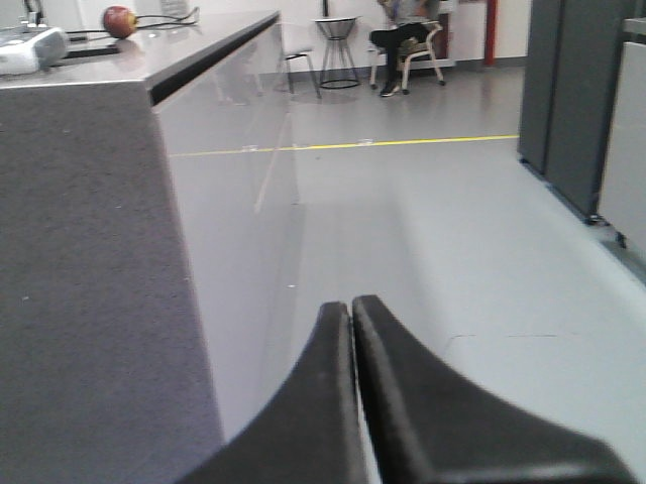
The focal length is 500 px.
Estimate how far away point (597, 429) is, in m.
1.134
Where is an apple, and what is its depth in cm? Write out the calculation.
Position in the image: (119, 20)
Endpoints: (102, 22), (136, 22)
Apparent span = 136 - 102 = 34 px
Real span ~ 7.2 cm
Distance = focal length * real span / apparent span = 500 * 7.2 / 34 = 105.9 cm
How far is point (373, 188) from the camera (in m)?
2.562
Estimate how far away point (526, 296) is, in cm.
161.0
